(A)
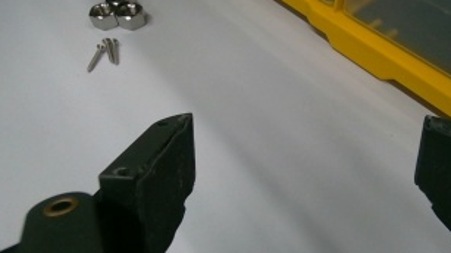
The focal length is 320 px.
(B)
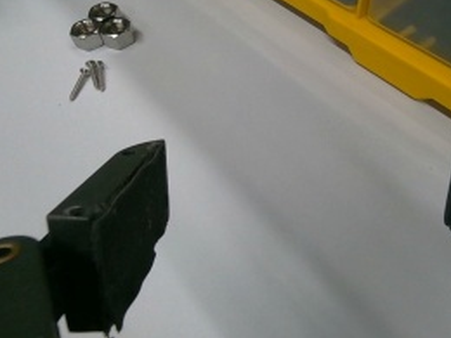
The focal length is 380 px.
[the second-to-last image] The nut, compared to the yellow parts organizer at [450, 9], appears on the left side in the image.
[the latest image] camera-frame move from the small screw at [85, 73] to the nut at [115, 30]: 2 cm right, 3 cm up and 1 cm forward
